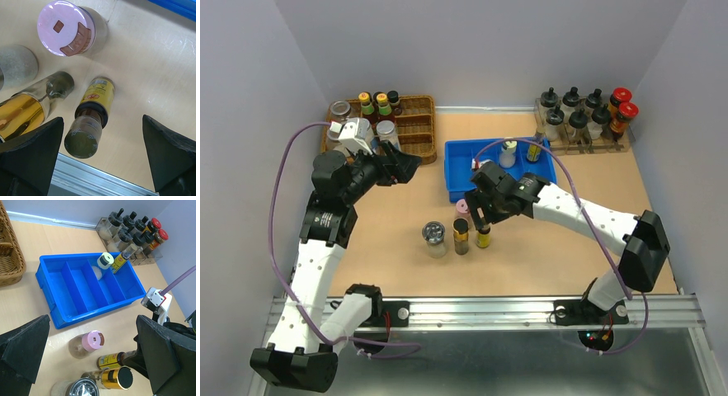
Query: Please say distance from gripper finger tip until the yellow-labelled bottle seen at [89, 122].
Result: about 1.5 cm
